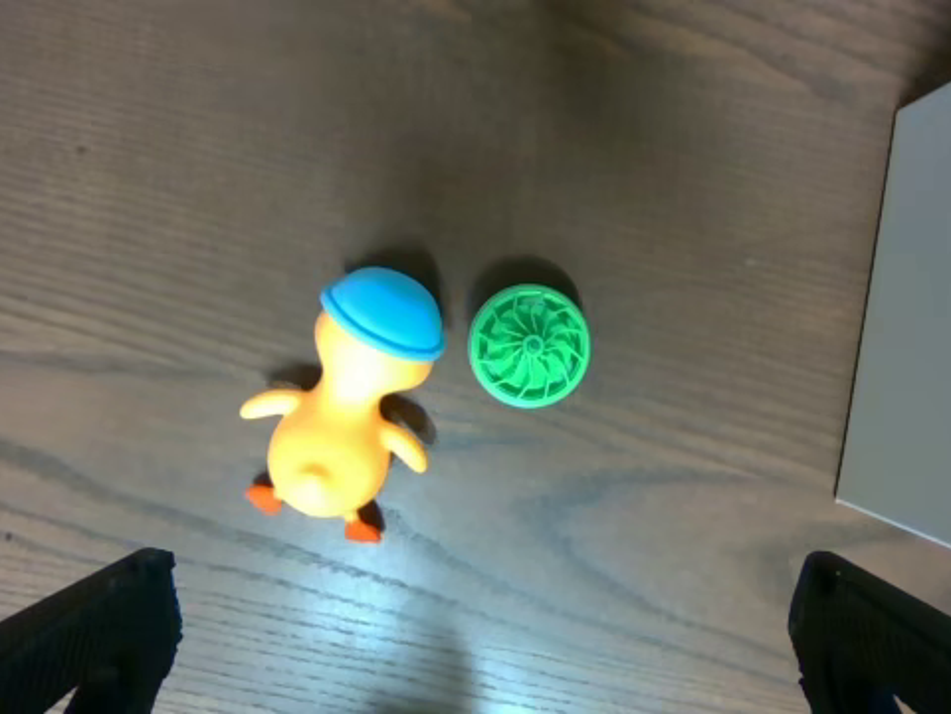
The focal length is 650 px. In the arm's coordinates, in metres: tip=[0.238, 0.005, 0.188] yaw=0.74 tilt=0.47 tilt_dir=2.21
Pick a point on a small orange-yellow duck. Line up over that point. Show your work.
Small orange-yellow duck: pixel (337, 443)
Spot straight below the gripper: (453, 436)
Offset right in the image ≈ -0.046 m
Offset up in the image ≈ 0.001 m
Image right, in the arm's axes = (cos(yaw), sin(yaw)) = (cos(0.74), sin(0.74)) = (0.738, 0.674)
Image up, in the arm's axes = (-sin(yaw), cos(yaw)) = (-0.674, 0.738)
Move = offset right * image right + offset up * image up = -0.046 * (0.738, 0.674) + 0.001 * (-0.674, 0.738) = (-0.035, -0.030) m
Target = tip + move = (0.238, 0.005) + (-0.035, -0.030) = (0.203, -0.025) m
Length of the move = sqrt((-0.035)^2 + (-0.030)^2) = 0.046 m
Lined up already (within 0.02 m)? 0.046 >= 0.02, so no
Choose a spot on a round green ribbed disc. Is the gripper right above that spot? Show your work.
Round green ribbed disc: pixel (531, 336)
Spot straight below the gripper: (453, 436)
Offset right in the image ≈ 0.032 m
Offset up in the image ≈ 0.045 m
Image right, in the arm's axes = (cos(yaw), sin(yaw)) = (cos(0.74), sin(0.74)) = (0.738, 0.674)
Image up, in the arm's axes = (-sin(yaw), cos(yaw)) = (-0.674, 0.738)
Move = offset right * image right + offset up * image up = 0.032 * (0.738, 0.674) + 0.045 * (-0.674, 0.738) = (-0.007, 0.055) m
Target = tip + move = (0.238, 0.005) + (-0.007, 0.055) = (0.231, 0.060) m
Length of the move = sqrt((-0.007)^2 + 0.055^2) = 0.055 m
Lined up (within 0.02 m)? 0.055 >= 0.02, so no
